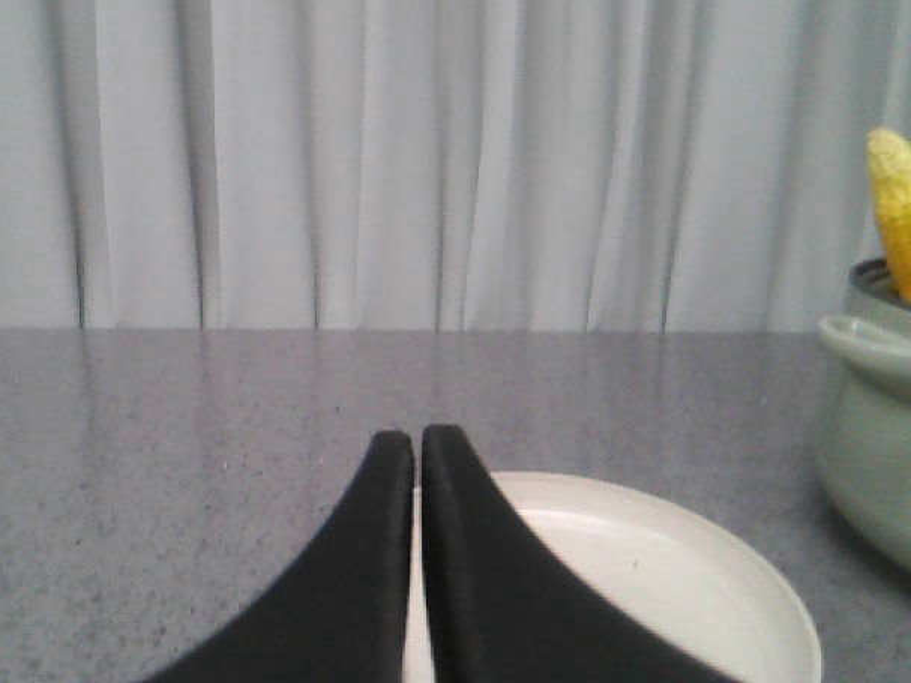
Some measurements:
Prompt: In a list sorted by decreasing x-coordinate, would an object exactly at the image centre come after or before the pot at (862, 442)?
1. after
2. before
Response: 1

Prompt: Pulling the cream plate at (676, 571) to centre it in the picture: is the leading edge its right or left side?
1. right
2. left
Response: 2

